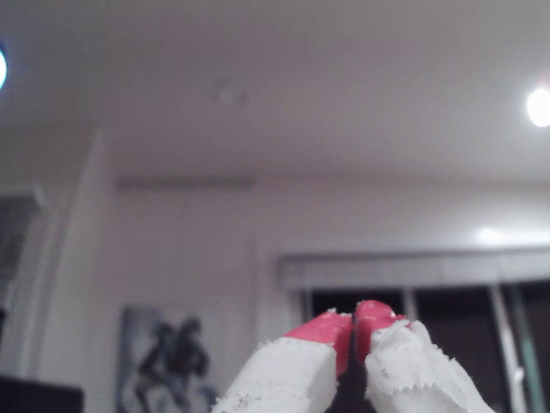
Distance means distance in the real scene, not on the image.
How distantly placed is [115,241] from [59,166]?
265 millimetres

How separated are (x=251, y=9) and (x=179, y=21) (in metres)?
0.147

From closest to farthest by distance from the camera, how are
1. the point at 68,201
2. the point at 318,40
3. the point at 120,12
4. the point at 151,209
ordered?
the point at 120,12
the point at 318,40
the point at 68,201
the point at 151,209

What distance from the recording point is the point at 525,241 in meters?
1.242

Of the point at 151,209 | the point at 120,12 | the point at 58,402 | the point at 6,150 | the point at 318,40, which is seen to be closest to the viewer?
the point at 58,402

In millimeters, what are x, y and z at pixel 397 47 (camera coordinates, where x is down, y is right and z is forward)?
(-330, 246, 977)

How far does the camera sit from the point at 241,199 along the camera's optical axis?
1.327 m

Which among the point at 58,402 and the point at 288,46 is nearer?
the point at 58,402

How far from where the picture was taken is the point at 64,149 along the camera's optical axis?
1.128 metres

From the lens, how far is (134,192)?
1.344 m

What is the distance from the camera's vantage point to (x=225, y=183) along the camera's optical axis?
1356 mm

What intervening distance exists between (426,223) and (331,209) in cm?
25.2

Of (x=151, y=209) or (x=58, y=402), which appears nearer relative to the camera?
(x=58, y=402)

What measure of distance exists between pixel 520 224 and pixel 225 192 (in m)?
0.815

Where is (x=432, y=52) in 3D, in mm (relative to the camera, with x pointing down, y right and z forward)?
(-326, 324, 982)

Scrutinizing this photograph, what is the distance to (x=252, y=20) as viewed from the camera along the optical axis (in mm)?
934

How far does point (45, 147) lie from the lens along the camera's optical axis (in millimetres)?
1135

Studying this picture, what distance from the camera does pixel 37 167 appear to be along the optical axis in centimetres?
110.4

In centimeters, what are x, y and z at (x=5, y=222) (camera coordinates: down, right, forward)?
(3.3, -61.3, 98.5)

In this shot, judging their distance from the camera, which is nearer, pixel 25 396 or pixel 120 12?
pixel 25 396

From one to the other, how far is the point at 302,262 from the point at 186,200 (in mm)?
351

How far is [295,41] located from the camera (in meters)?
0.980

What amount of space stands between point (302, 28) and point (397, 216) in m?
0.575
